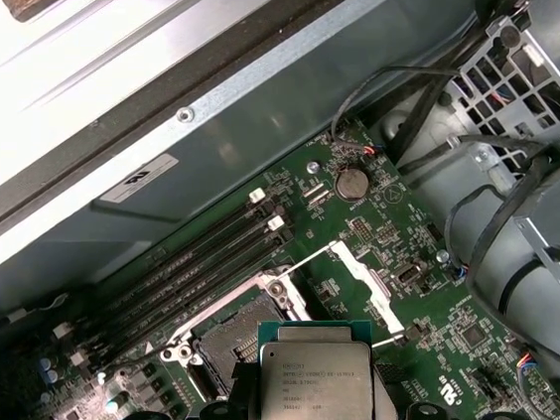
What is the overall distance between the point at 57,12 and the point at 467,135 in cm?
31.2

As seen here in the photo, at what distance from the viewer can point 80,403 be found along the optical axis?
0.254 metres

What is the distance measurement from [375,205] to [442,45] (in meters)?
0.114

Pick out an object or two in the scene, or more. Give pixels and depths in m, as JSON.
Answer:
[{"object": "cpu cover", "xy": [369, 283], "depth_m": 0.210}]

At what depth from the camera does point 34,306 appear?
22.9 centimetres

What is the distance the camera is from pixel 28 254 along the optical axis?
157mm

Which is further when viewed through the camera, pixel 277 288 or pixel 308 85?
pixel 277 288

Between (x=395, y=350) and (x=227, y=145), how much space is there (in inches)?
6.58

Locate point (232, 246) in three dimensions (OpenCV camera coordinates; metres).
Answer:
(-0.030, 0.024, 0.255)

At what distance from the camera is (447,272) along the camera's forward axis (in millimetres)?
248

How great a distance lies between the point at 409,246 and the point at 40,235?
8.11 inches

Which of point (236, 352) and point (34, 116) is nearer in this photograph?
point (236, 352)

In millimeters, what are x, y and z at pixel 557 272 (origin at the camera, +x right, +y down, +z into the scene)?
(125, 28, 172)

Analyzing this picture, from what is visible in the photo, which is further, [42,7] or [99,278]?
[42,7]

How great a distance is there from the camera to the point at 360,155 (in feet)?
0.843

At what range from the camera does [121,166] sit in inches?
4.42

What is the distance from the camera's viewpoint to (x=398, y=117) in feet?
0.893

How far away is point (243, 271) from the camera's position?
0.832 ft
